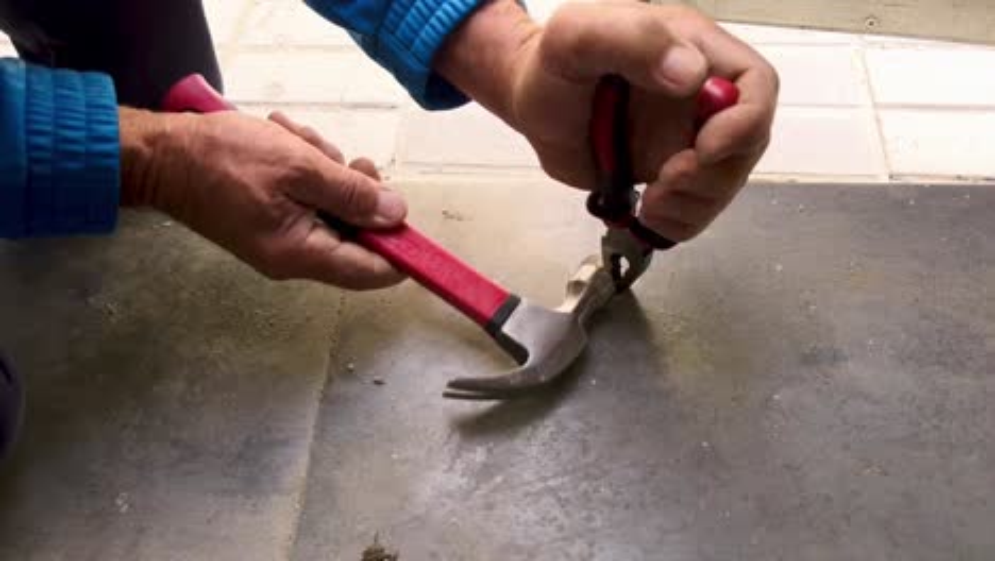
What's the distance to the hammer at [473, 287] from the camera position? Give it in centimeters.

99.6 cm

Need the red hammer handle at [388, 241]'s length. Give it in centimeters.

23.5 cm

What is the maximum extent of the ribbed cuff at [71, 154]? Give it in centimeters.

8.6 cm

